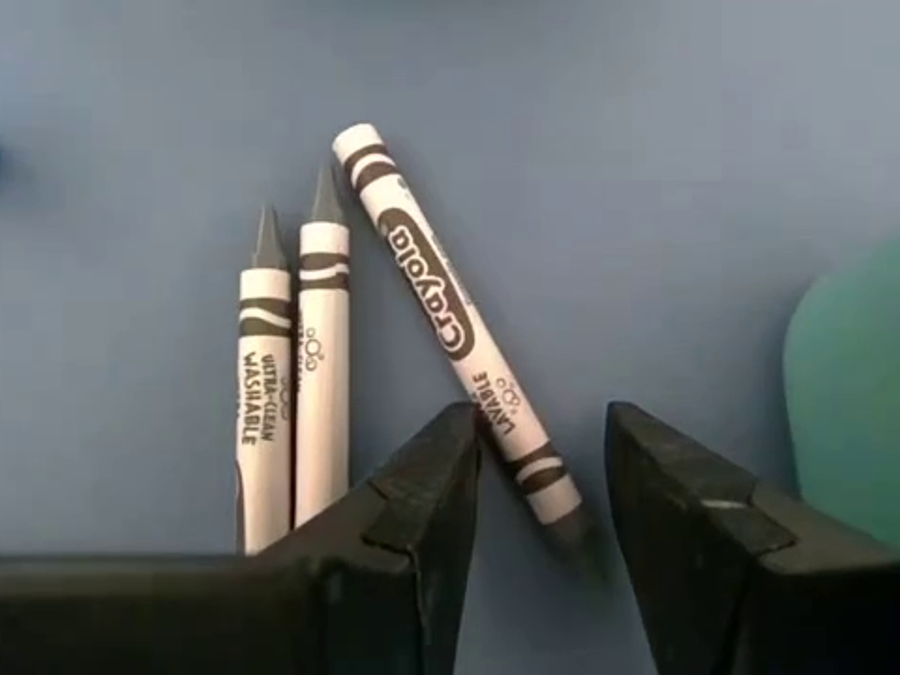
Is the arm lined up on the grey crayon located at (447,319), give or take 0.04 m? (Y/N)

Y

